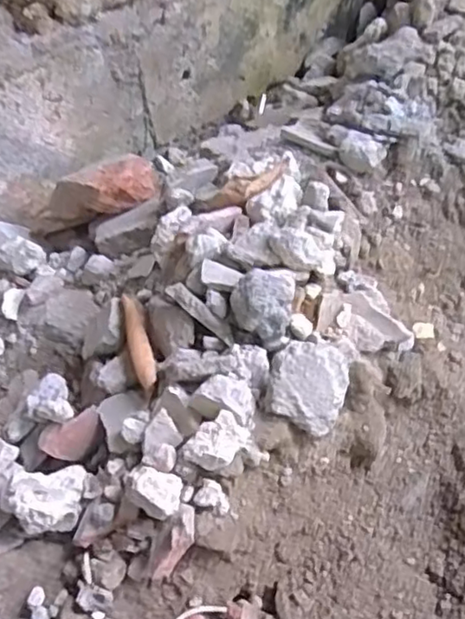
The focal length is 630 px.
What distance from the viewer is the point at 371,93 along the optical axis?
2.199 ft

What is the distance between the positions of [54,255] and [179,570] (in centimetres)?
36.4

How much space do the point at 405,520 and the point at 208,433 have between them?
0.715 ft

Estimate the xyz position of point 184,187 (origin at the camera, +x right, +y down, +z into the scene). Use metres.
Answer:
(-0.046, -0.118, 0.628)

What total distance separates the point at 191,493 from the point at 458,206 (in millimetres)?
381

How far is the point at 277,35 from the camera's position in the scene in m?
0.865

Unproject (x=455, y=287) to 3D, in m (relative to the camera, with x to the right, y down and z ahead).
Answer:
(0.226, -0.022, 0.633)

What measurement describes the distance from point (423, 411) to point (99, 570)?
30.9 centimetres

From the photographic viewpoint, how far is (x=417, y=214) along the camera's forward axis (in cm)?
62.7

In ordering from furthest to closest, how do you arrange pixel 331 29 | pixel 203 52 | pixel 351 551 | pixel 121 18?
1. pixel 331 29
2. pixel 203 52
3. pixel 121 18
4. pixel 351 551

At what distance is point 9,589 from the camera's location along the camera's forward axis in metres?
0.511

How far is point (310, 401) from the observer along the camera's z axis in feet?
1.644

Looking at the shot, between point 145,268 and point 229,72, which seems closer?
point 145,268

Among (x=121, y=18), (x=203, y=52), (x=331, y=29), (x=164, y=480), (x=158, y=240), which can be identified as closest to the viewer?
(x=164, y=480)

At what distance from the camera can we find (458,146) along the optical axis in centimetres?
63.4

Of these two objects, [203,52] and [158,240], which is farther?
[203,52]

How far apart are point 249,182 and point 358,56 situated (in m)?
0.272

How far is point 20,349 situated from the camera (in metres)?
0.648

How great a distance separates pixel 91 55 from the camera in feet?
2.341

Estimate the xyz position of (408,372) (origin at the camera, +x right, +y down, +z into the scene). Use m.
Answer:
(0.153, 0.055, 0.543)

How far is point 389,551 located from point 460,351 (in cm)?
19.5

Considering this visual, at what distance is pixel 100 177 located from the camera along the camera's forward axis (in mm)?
678
